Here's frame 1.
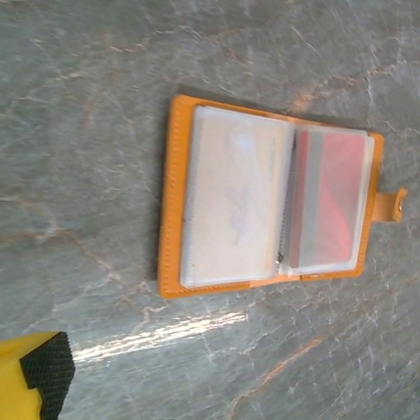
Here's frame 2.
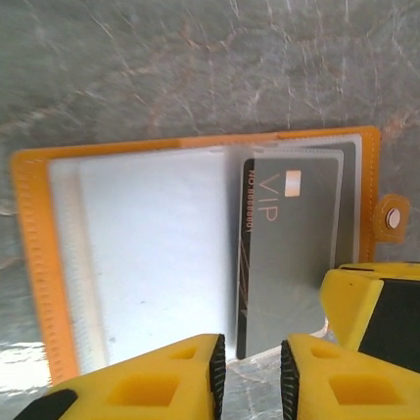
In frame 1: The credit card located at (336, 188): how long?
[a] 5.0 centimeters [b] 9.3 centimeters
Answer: b
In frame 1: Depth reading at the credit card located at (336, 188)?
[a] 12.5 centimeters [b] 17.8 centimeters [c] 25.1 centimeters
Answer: c
